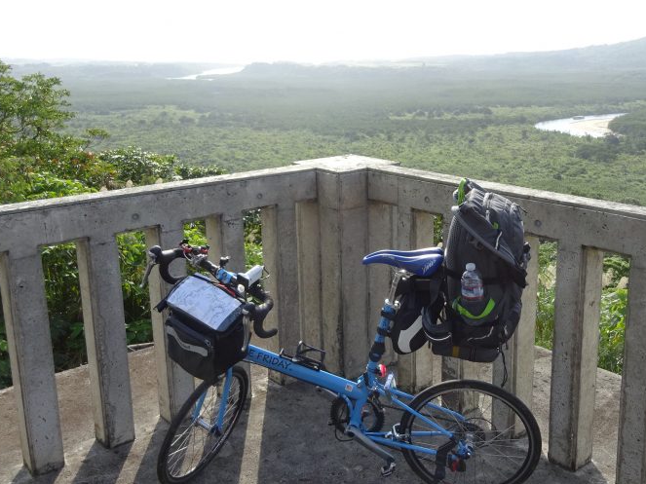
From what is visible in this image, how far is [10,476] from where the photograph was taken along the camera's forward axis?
398 cm

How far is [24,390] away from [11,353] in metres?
0.21

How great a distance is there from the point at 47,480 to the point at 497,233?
2715 millimetres

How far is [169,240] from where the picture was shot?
4.12 meters

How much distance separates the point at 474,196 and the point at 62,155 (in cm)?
1153

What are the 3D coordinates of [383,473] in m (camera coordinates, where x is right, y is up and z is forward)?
(0.31, -1.20, 3.73)

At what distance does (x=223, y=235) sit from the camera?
4344 millimetres

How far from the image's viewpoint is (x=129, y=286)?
6.83 metres

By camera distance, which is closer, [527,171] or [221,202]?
[221,202]

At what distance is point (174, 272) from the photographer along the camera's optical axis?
14.3 feet

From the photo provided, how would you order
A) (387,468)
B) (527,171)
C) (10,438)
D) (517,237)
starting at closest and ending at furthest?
(517,237) < (387,468) < (10,438) < (527,171)

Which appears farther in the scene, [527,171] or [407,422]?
[527,171]

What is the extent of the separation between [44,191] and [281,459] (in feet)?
17.2

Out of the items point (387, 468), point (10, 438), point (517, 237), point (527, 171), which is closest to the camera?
point (517, 237)

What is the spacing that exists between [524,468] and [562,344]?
2.19 ft

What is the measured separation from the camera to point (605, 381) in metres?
5.02

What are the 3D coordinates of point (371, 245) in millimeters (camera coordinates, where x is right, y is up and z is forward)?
(329, -25, 4791)

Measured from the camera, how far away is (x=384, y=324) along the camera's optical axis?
3555 millimetres

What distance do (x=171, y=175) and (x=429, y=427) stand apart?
14333mm

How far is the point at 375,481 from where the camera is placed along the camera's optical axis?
12.6 ft

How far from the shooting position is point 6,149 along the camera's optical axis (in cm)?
1524

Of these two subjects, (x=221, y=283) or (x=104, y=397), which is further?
(x=104, y=397)

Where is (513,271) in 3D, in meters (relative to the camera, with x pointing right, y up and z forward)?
(0.83, -0.13, 3.07)
